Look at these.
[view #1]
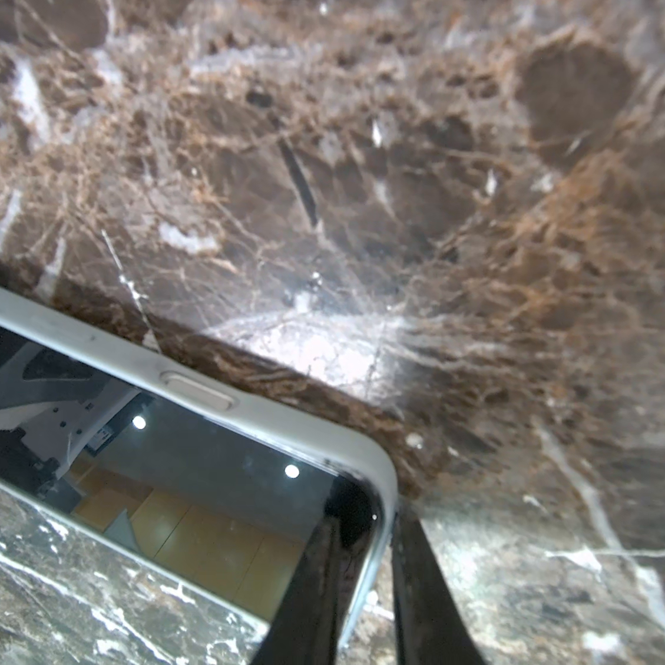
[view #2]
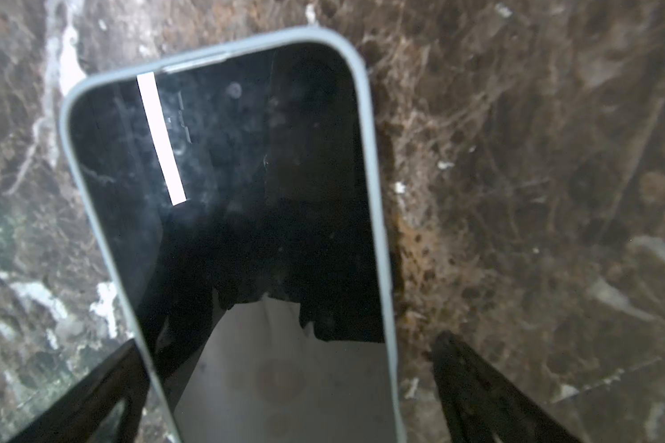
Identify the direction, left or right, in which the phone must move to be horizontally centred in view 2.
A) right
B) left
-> A) right
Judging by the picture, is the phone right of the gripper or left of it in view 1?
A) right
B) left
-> B) left
